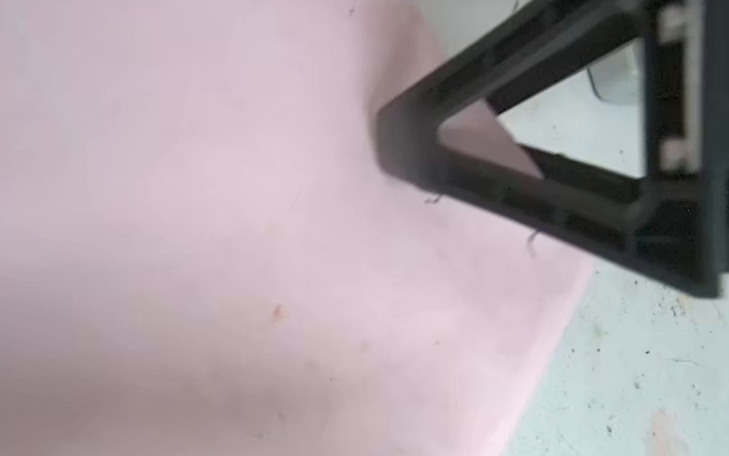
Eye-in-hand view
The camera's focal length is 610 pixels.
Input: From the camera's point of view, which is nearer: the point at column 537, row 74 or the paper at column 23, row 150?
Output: The paper at column 23, row 150.
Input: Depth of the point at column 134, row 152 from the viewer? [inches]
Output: 5.0 inches.
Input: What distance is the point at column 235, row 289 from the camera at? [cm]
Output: 13.2 centimeters.
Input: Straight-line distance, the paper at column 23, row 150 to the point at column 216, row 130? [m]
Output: 0.036 meters.
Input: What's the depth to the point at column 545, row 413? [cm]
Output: 26.9 centimeters.
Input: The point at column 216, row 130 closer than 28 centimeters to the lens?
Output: Yes.
